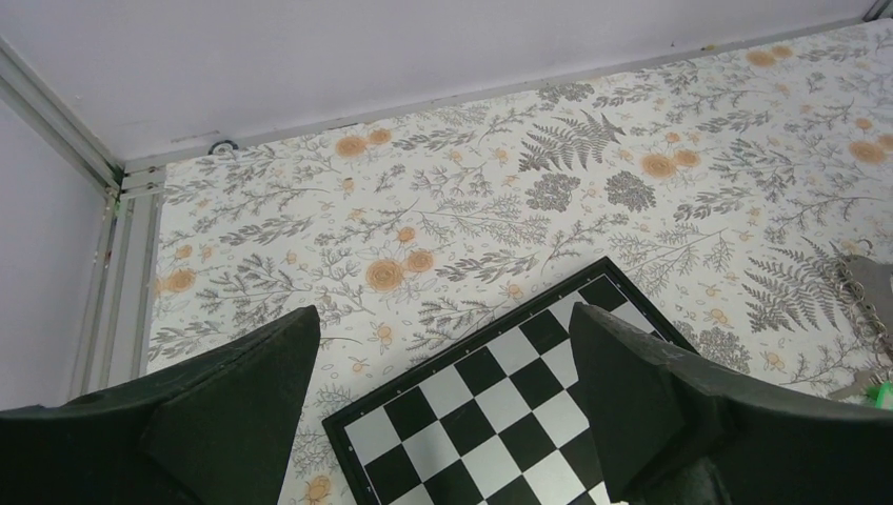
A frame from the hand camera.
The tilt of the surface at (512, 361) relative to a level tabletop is 0 deg.
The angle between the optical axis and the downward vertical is 33 deg.
